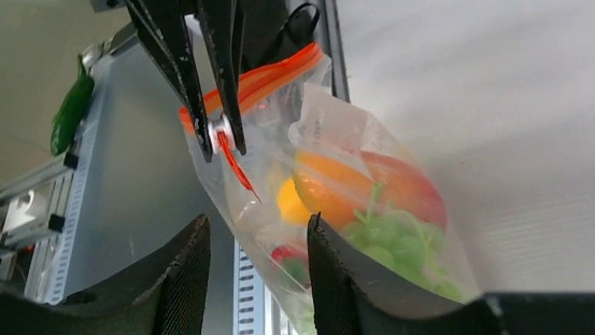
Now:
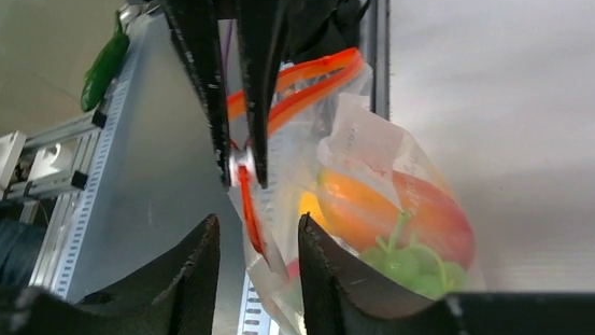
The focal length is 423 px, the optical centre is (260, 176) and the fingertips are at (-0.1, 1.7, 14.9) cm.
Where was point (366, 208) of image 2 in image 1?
[340, 182]
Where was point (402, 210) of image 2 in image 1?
[374, 181]
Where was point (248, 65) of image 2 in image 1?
[212, 34]
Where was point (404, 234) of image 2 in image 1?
[379, 202]
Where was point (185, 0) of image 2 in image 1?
out of view
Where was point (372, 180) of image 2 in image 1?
[342, 157]
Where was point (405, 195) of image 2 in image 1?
[374, 168]
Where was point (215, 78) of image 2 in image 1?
[185, 50]
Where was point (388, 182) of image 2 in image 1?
[358, 158]
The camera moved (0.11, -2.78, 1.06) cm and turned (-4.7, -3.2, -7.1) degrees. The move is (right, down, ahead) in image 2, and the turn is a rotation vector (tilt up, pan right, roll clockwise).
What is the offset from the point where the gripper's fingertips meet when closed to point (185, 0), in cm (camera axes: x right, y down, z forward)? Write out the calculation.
In image 1: out of view, so can't triangulate
Estimated depth: about 13.7 cm
Right of the camera = (x - centre x) * depth / focal length = (185 - 260) * 13.7 / 423 = -2.4 cm
Down from the camera = (y - centre y) * depth / focal length = (0 - 176) * 13.7 / 423 = -5.7 cm
From the fingertips = (right, down, depth) - fingertips = (-2.4, -5.7, 13.7) - (-0.1, 1.7, 14.9) = (-2.3, -7.4, -1.2) cm
Between the fingers? no
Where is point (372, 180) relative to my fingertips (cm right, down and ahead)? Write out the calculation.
In image 1: (342, 157)
Lens distortion: small
Without the rotation = (342, 157) rotated by (4.7, 3.2, 7.1) degrees = (371, 134)
Disparity in y = 134 - 180 = -46 px
Pixels from centre = 134 - 176 = -42 px
Depth = (focal length * move down - pixels from centre * move ahead) / disparity = (423 * (-2.78) - (-42) * 1.06) / (-46) = (-1175.94 - (-44.52)) / (-46) = -1131.42 / (-46) = 24.6 cm
Right of the camera = (x - centre x) * depth / focal length = (372 - 260) * 24.6 / 423 = 6.5 cm
Down from the camera = (y - centre y) * depth / focal length = (180 - 176) * 24.6 / 423 = 0.2 cm
From the fingertips = (right, down, depth) - fingertips = (6.5, 0.2, 24.6) - (-0.1, 1.7, 14.9) = (6.6, -1.5, 9.7) cm
Between the fingers? no
